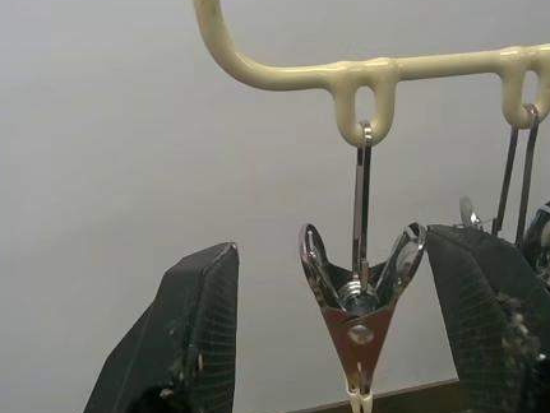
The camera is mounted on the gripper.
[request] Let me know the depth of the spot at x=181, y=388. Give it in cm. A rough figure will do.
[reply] Around 6cm.
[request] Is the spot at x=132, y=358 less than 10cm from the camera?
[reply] Yes
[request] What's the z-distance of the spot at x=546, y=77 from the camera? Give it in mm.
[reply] I'd say 186mm.
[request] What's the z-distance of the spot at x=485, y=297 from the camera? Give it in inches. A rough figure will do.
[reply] Approximately 3in.
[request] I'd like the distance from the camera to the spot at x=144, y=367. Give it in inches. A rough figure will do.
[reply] Around 3in.
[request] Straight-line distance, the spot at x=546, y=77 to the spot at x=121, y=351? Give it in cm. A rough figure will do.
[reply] Around 18cm.
